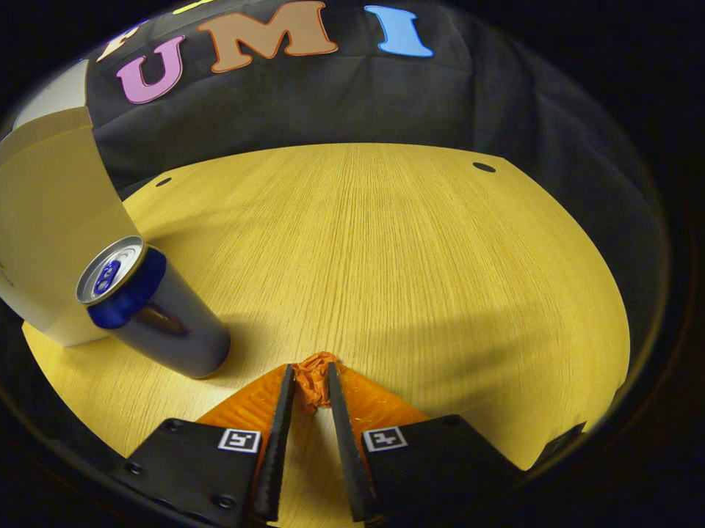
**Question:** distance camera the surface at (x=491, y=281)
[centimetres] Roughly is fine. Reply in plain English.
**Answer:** It's 22 cm away.

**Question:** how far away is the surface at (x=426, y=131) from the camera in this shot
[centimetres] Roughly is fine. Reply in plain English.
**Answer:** 61 cm from the camera.

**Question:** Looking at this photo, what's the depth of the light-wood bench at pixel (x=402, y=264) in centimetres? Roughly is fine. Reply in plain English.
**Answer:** 23 cm, roughly.

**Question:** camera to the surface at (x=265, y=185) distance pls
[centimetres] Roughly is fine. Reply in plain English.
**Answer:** Around 40 cm.

